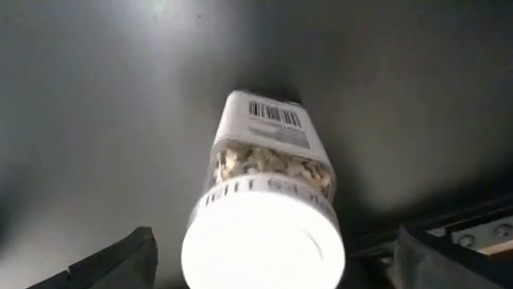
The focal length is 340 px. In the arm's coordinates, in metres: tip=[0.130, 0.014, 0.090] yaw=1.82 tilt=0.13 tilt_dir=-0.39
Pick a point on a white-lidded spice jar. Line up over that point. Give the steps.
White-lidded spice jar: at (263, 234)
Spot straight below the gripper: (276, 243)
Error right in the image ≈ -0.004 m
Error up in the image ≈ 0.017 m
Image right, in the arm's axes = (cos(yaw), sin(yaw)) = (cos(1.82), sin(1.82)) = (-0.247, 0.969)
Image up, in the arm's axes = (-sin(yaw), cos(yaw)) = (-0.969, -0.247)
Move = error right · image right + error up · image up = -0.004 · (-0.247, 0.969) + 0.017 · (-0.969, -0.247) = (-0.015, -0.008) m
Target = tip + move = (0.130, 0.014) + (-0.015, -0.008) = (0.115, 0.006) m
Distance to move = √((-0.015)² + (-0.008)²) = 0.017 m
Lined up before the move (within 0.02 m)? 0.017 < 0.02, so yes
